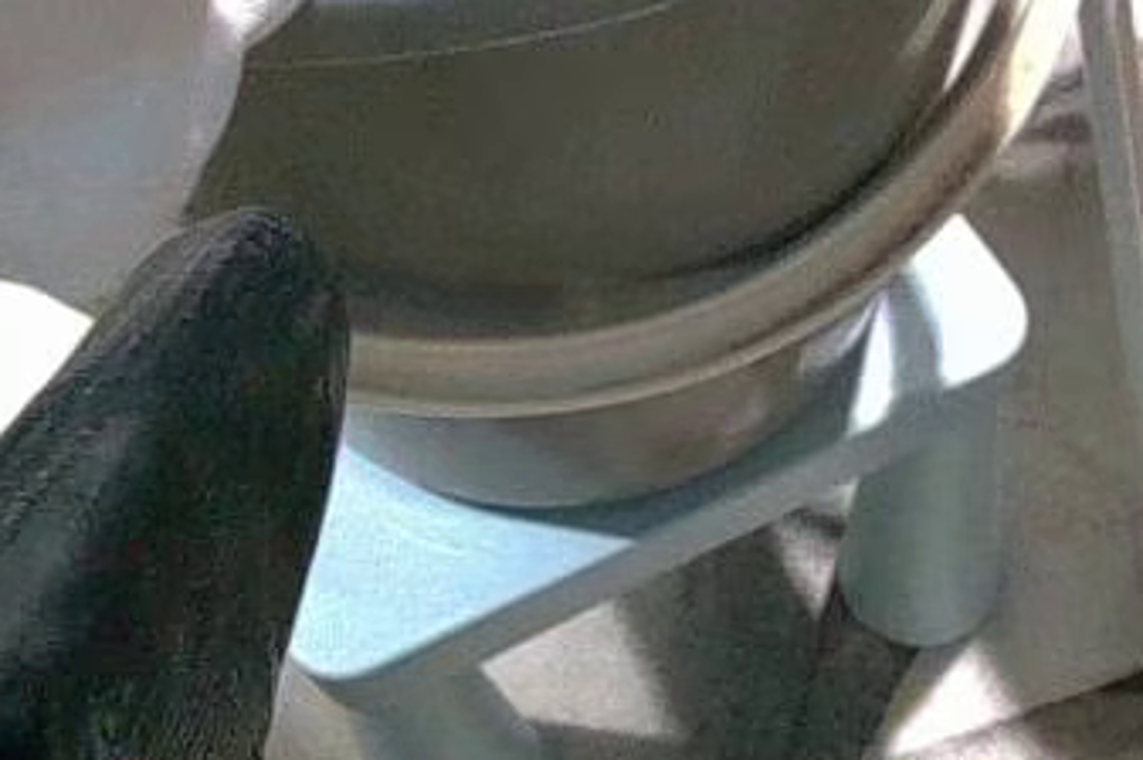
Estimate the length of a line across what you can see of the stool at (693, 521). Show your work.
Real size ≈ 27.0 cm
Endpoints: (345, 704), (1018, 352)
Size in the image = √((1018 - 345)² + (704 - 352)²) = 759 px
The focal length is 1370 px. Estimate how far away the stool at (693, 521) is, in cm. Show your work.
Distance from the camera = focal length × real size / size in the image = 1370 × 27.0 / 759 = 48.7 cm
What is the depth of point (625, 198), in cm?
27.2
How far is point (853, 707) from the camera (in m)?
0.73
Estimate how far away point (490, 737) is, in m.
0.61
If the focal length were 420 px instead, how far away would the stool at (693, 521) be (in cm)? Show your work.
Distance from the camera = focal length × real size / size in the image = 420 × 27.0 / 759 = 14.9 cm
